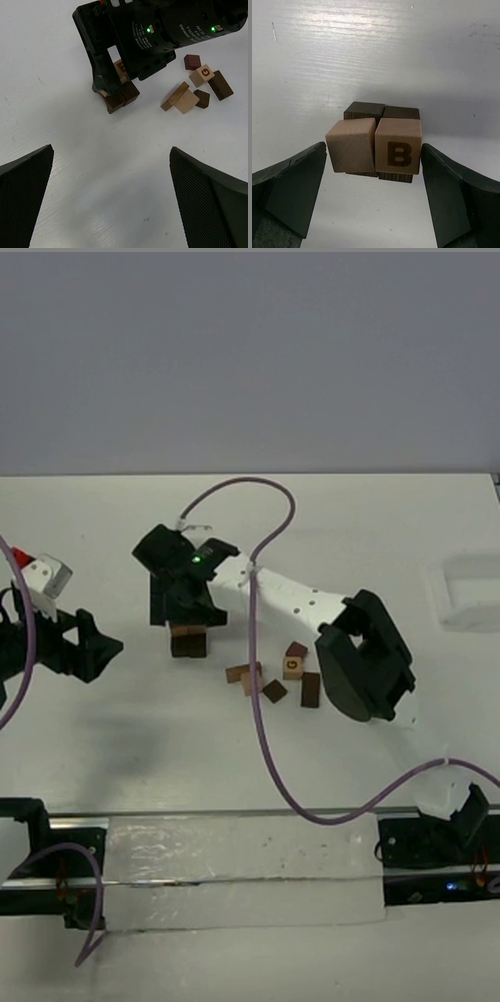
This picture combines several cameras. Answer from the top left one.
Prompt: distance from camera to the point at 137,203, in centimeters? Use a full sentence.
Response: In this image, the depth of the point at 137,203 is roughly 33.2 centimeters.

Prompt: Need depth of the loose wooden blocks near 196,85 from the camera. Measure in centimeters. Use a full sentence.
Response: In camera coordinates, the loose wooden blocks near 196,85 has a depth of 42.1 centimeters.

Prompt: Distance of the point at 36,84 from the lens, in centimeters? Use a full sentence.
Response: Seen from the camera, the point at 36,84 lies at a depth of 34.9 centimeters.

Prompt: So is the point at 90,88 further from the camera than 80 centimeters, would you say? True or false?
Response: False

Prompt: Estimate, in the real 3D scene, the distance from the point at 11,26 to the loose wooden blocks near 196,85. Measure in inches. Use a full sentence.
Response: The point at 11,26 and the loose wooden blocks near 196,85 sit about 14.9 inches from each other.

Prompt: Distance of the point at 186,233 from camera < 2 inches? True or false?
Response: False

